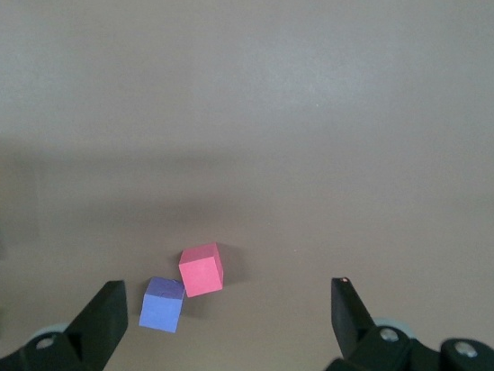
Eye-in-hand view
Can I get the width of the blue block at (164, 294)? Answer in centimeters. 6.2 centimeters
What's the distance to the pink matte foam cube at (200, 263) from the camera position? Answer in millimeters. 560 millimeters
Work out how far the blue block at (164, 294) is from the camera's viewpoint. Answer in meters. 0.577 meters
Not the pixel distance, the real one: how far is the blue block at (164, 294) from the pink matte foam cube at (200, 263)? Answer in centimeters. 8.7 centimeters
